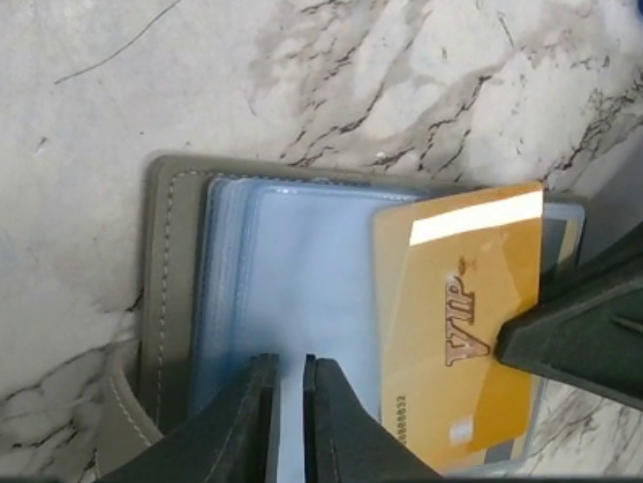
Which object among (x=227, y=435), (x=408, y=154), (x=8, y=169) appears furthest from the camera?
(x=408, y=154)

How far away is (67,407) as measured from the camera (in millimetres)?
135

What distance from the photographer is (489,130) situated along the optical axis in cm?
19.7

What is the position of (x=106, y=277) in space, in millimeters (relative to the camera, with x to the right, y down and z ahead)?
(-46, 8, 135)

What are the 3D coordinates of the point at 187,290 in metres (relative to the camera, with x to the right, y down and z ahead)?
(-0.030, 0.011, 0.141)

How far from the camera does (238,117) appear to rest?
14.6cm

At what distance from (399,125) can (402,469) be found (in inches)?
4.44

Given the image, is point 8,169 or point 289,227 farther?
point 289,227

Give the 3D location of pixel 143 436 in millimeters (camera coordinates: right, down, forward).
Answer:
(-36, 39, 124)

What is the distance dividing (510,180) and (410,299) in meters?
0.062

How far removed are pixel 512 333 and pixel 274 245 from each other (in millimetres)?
83

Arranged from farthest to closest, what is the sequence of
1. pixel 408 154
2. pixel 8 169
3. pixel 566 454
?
pixel 566 454 → pixel 408 154 → pixel 8 169

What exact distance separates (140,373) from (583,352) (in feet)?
0.430

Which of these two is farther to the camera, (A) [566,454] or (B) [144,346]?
(A) [566,454]

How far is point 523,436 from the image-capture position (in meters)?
0.213

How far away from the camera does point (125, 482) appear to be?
0.073 metres

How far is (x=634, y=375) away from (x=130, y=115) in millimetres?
167

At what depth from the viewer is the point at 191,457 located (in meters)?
0.084

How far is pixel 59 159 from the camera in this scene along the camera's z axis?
124 millimetres

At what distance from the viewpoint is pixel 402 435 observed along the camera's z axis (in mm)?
184

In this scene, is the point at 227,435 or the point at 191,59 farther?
the point at 191,59

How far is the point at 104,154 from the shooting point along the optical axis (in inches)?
5.09

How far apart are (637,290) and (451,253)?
0.060 meters
